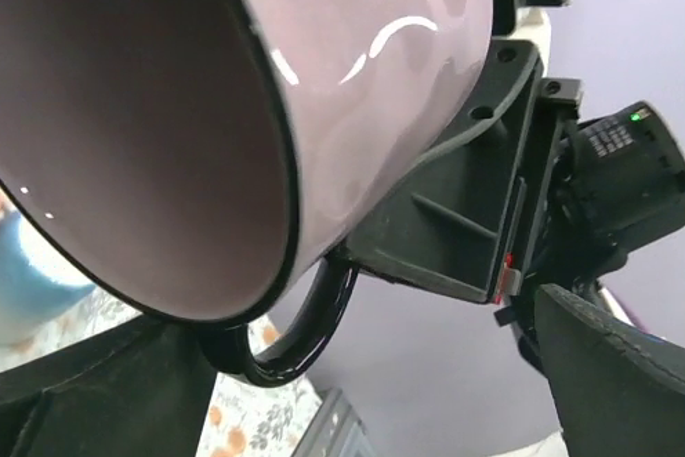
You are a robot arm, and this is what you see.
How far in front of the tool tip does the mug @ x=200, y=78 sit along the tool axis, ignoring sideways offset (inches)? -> 1.6 in.
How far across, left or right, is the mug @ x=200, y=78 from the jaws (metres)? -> Left: 0.048 m.
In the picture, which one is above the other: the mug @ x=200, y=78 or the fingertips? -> The mug @ x=200, y=78.
